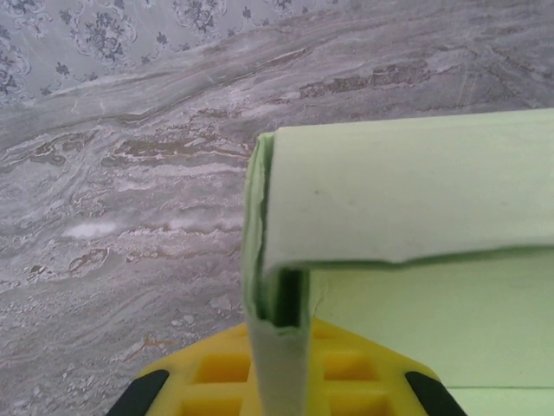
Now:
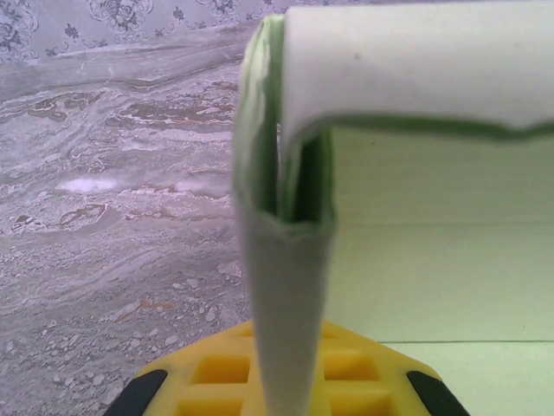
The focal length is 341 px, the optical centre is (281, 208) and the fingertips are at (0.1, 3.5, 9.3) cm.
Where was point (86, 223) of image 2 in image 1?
[91, 268]
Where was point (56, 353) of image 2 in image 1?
[76, 393]
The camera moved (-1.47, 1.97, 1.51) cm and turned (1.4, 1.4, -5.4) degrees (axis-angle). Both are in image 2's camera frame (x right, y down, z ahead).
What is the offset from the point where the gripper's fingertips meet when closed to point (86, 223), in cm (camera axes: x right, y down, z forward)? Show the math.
In image 1: (91, 268)
Lens distortion: small
With the camera's turn undone = (91, 268) rotated by (-1.4, -1.4, 5.4) degrees = (74, 259)
Shift in y = 259 - 223 = 36 px
Pixels from centre = 259 - 208 = 51 px
Depth = (focal length * move down - pixels from centre * move ahead) / shift = (341 * 1.97 - 51 * 1.51) / 36 = (671.77 - 77.01) / 36 = 594.76 / 36 = 16.5 cm
Right of the camera = (x - centre x) * depth / focal length = (86 - 281) * 16.5 / 341 = -9.4 cm
Down from the camera = (y - centre y) * depth / focal length = (223 - 208) * 16.5 / 341 = 0.7 cm
Offset = (right, down, depth) - fingertips = (-9.4, 0.7, 16.5) - (0.1, 3.5, 9.3) = (-9.5, -2.8, 7.2) cm
Is that point where the fingertips would close? no
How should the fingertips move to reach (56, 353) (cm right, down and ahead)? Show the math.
In image 1: (76, 393)
Lens distortion: small
With the camera's turn undone = (76, 393) rotated by (-1.4, -1.4, 5.4) degrees = (44, 386)
Shift in y = 386 - 353 = 33 px
Pixels from centre = 386 - 208 = 178 px
Depth = (focal length * move down - pixels from centre * move ahead) / shift = (341 * 1.97 - 178 * 1.51) / 33 = (671.77 - 268.78) / 33 = 402.99 / 33 = 12.2 cm
Right of the camera ~ -8.2 cm
Down from the camera ~ 5.2 cm
Offset = (right, down, depth) - fingertips = (-8.2, 5.2, 12.2) - (0.1, 3.5, 9.3) = (-8.3, 1.7, 2.9) cm
Is that point where the fingertips would close? no
